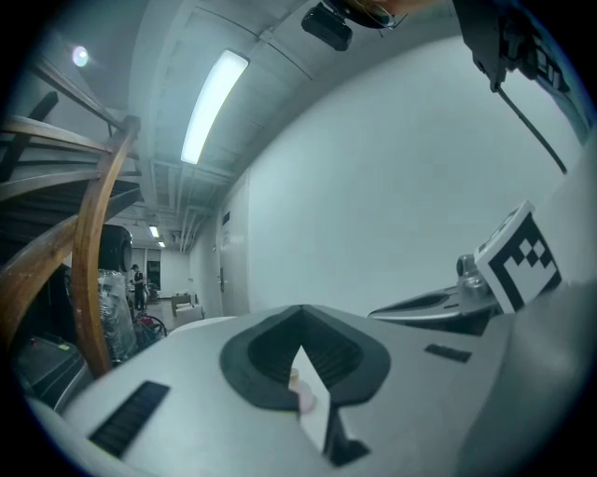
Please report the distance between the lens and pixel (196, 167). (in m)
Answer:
about 1.27 meters
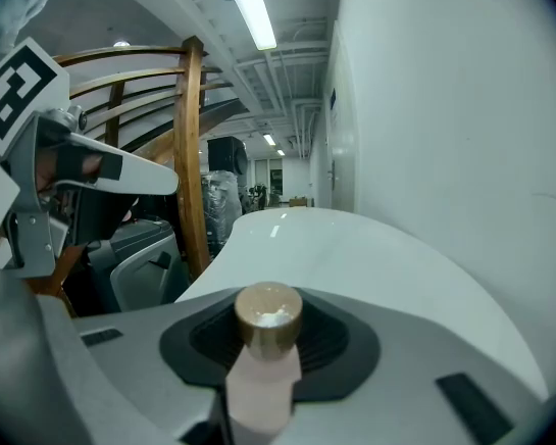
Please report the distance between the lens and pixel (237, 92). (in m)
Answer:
about 1.44 meters
